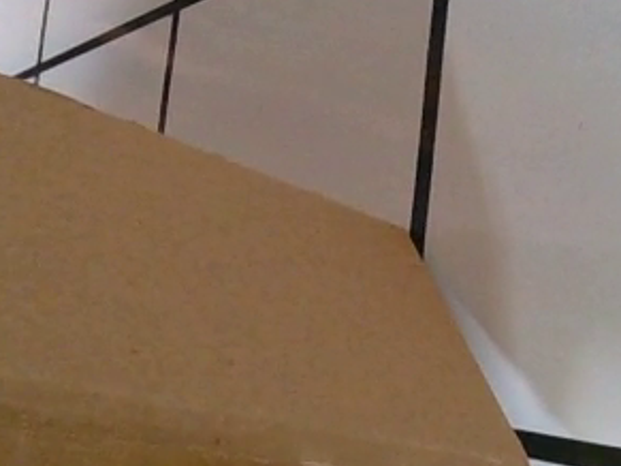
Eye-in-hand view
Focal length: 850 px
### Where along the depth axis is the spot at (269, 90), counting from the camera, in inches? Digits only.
7.7

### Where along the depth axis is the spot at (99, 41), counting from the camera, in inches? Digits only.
10.8

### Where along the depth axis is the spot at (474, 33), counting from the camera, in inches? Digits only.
5.9

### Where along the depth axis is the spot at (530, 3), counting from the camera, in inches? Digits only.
5.6

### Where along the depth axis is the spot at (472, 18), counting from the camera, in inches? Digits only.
6.0

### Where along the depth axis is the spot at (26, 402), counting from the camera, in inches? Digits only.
2.9

